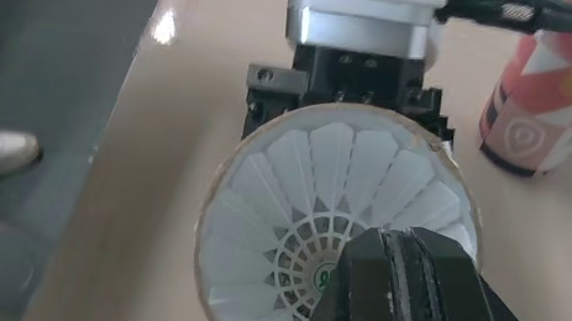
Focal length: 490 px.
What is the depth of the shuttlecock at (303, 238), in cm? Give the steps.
Actual span ≈ 7.5 cm
Opposite edges: (204, 310), (434, 143)
Span in the image = √((434 - 204)² + (310 - 143)²) = 284 px
Distance from the camera = focal length · actual span / span in the image = 490 · 7.5 / 284 = 12.9 cm
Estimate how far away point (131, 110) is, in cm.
29.9
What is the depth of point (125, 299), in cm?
23.2
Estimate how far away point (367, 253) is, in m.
0.076
